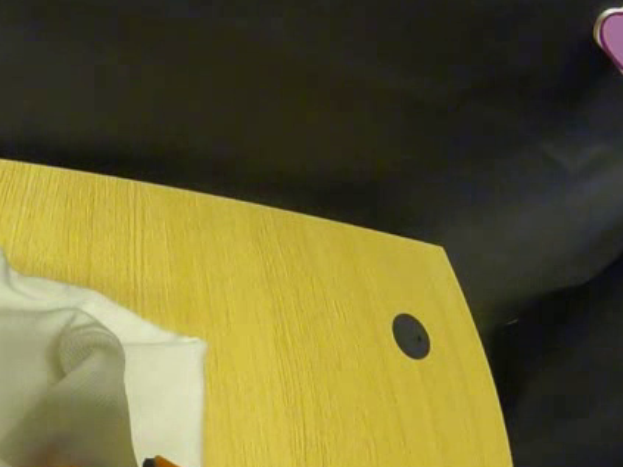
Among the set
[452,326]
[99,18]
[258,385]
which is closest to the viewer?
[99,18]

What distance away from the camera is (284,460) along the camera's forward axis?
0.304 m

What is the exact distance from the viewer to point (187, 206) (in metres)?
0.402

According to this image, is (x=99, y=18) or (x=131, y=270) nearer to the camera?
(x=99, y=18)

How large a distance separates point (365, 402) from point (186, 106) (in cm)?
30.3

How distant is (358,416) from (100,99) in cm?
34.3

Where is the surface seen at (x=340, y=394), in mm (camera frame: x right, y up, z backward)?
(31, -147, -372)

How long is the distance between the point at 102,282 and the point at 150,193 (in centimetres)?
10.9

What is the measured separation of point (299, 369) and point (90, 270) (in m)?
0.186

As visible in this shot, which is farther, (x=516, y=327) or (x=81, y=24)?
(x=516, y=327)

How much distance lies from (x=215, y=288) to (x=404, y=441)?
0.751 ft

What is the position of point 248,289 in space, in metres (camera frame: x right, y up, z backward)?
(-0.052, -0.053, -0.386)

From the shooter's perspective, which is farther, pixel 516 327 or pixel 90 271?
pixel 516 327

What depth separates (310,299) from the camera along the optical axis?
0.417m

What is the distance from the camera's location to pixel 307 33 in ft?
0.935

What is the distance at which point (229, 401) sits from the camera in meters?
0.309

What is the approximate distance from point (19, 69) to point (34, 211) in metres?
0.127

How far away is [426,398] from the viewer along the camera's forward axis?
0.427 metres

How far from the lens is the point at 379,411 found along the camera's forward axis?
0.384 metres

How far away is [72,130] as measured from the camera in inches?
12.22

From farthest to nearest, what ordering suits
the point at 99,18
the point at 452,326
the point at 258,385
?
the point at 452,326, the point at 258,385, the point at 99,18

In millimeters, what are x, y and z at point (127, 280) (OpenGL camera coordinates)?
(-136, -40, -328)

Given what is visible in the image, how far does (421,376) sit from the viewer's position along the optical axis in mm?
441
